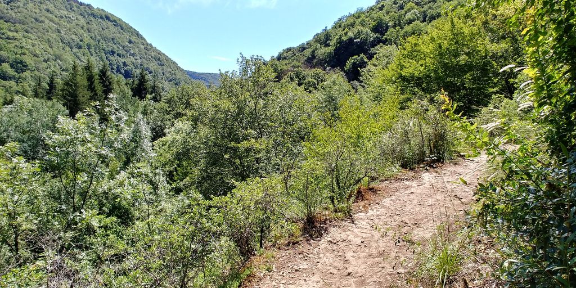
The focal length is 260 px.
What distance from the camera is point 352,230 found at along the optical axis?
542 cm

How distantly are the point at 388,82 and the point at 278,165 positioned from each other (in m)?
14.8

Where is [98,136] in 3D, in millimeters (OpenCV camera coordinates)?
(-7545, -280, 10320)

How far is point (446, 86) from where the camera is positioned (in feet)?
52.6

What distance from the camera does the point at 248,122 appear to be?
1266 cm

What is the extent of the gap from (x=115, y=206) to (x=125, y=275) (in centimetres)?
781

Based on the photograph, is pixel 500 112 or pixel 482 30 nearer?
pixel 500 112

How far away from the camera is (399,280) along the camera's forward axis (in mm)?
3533

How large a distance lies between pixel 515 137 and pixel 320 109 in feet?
62.6

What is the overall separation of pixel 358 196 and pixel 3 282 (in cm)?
716

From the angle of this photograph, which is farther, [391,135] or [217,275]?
[391,135]

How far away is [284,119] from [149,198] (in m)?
6.86

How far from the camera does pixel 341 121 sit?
9.38m

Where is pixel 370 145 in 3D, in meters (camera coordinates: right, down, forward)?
(2.35, 0.04, 7.39)

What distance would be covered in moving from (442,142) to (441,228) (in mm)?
5104

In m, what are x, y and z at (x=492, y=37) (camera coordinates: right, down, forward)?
(14.62, -7.58, 18.52)

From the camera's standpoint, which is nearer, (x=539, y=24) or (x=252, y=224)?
(x=539, y=24)

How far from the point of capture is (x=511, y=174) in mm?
2139

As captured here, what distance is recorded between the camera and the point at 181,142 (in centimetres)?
1476

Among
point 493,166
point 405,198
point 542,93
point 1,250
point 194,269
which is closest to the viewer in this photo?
point 542,93

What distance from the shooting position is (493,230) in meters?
2.27

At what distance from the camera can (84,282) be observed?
15.0ft

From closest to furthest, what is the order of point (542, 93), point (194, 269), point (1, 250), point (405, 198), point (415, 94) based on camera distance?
point (542, 93), point (194, 269), point (405, 198), point (1, 250), point (415, 94)
